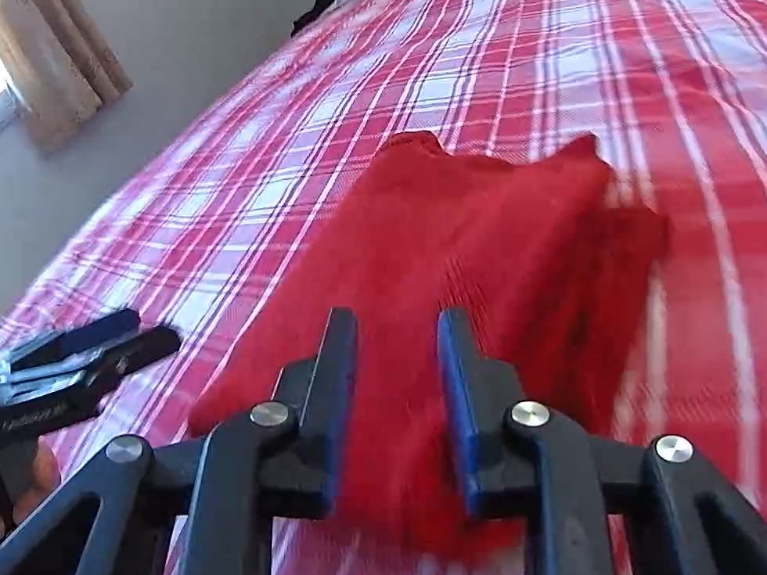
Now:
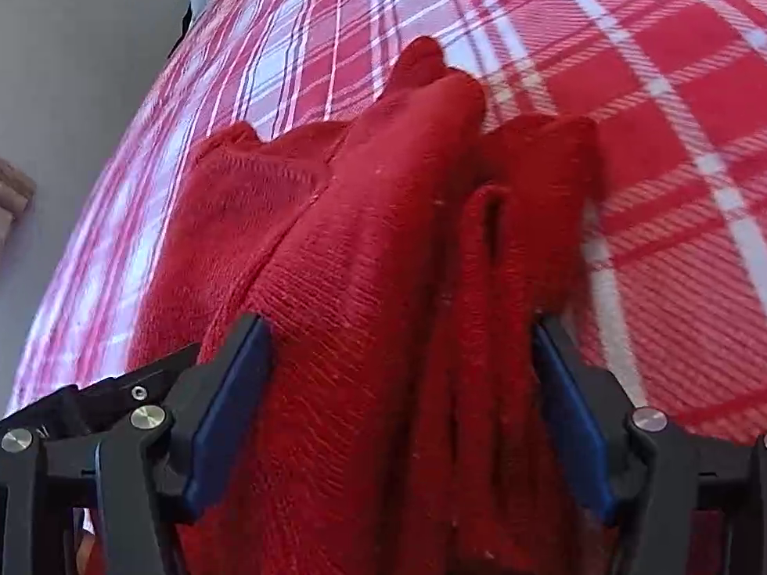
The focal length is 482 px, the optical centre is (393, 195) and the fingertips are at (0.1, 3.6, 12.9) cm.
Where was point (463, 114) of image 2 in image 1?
[598, 190]
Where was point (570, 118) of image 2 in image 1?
[662, 217]
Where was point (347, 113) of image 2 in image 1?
[508, 156]
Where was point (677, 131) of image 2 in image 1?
[718, 246]
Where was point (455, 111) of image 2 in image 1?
[595, 187]
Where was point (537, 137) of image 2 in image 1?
[640, 222]
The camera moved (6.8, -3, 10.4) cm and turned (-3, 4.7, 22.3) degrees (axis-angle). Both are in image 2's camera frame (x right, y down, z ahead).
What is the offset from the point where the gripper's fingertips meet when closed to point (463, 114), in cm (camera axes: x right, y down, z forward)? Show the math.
Match in image 1: (598, 190)
Lens distortion: too large to triangulate
Depth: about 14.9 cm
Right of the camera = (x - centre x) * depth / focal length = (463 - 393) * 14.9 / 482 = 2.2 cm
Down from the camera = (y - centre y) * depth / focal length = (114 - 195) * 14.9 / 482 = -2.5 cm
From the fingertips = (right, down, depth) - fingertips = (2.2, -2.5, 14.9) - (0.1, 3.6, 12.9) = (2.1, -6.1, 2.0) cm
Would closing now pinch that exact spot? no
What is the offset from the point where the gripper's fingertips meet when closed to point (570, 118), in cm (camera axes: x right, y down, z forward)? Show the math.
Match in image 1: (662, 217)
Lens distortion: too large to triangulate
Depth: about 15.0 cm
Right of the camera: about 5.8 cm
Down from the camera: about -2.5 cm
From the fingertips = (right, down, depth) - fingertips = (5.8, -2.5, 15.0) - (0.1, 3.6, 12.9) = (5.7, -6.1, 2.1) cm
Would closing now pinch that exact spot? no
